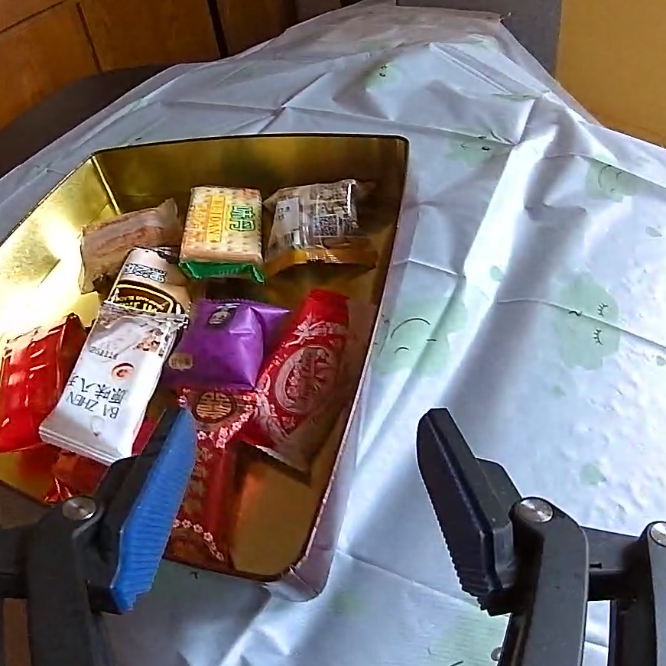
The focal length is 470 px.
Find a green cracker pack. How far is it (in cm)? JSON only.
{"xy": [225, 233], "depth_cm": 28.4}
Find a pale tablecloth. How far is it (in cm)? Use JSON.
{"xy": [615, 294], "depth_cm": 24.0}
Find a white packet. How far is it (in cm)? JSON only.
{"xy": [114, 378], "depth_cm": 19.9}
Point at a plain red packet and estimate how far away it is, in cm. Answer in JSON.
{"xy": [30, 386], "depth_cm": 22.7}
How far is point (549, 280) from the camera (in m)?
0.256
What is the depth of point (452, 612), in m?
0.146
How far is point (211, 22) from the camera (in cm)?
110.4
